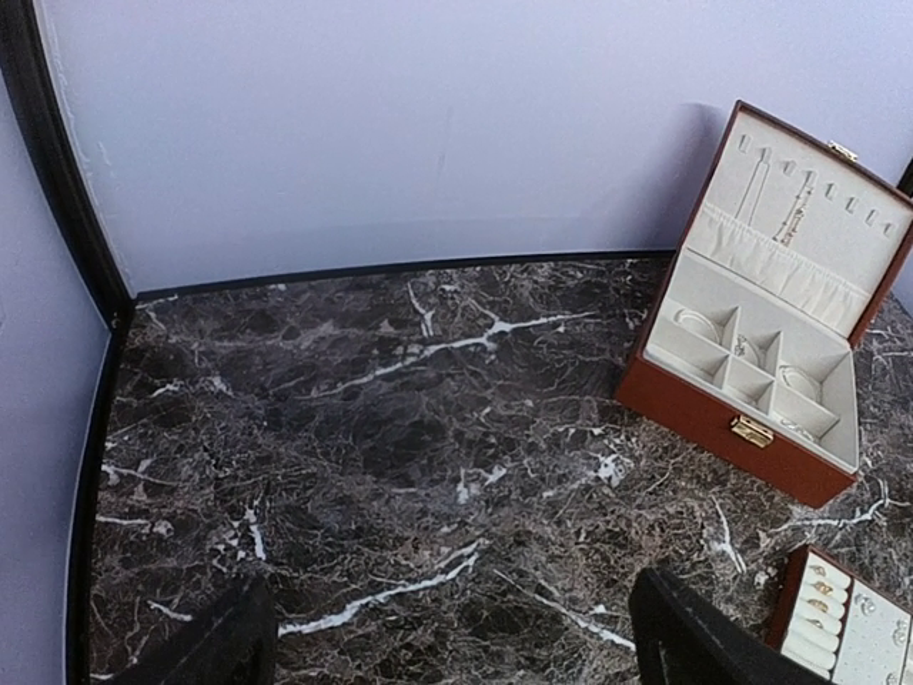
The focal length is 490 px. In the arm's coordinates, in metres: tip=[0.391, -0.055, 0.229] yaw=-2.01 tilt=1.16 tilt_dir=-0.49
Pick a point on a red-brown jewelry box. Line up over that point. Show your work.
Red-brown jewelry box: pixel (713, 410)
Going straight down, the gripper lands at: (415, 674)
Error right in the image ≈ 0.228 m
Error up in the image ≈ 0.173 m
Image right, in the arm's axes = (cos(yaw), sin(yaw)) = (cos(-2.01), sin(-2.01)) = (-0.425, -0.905)
Image up, in the arm's axes = (-sin(yaw), cos(yaw)) = (0.905, -0.425)
Move = error right · image right + error up · image up = 0.228 · (-0.425, -0.905) + 0.173 · (0.905, -0.425) = (0.060, -0.280) m
New position = tip + move = (0.391, -0.055) + (0.060, -0.280) = (0.451, -0.335) m
Length of the move = √(0.060² + (-0.280)²) = 0.286 m
Lined up before the move (within 0.02 m)? 0.286 ≥ 0.02, so no
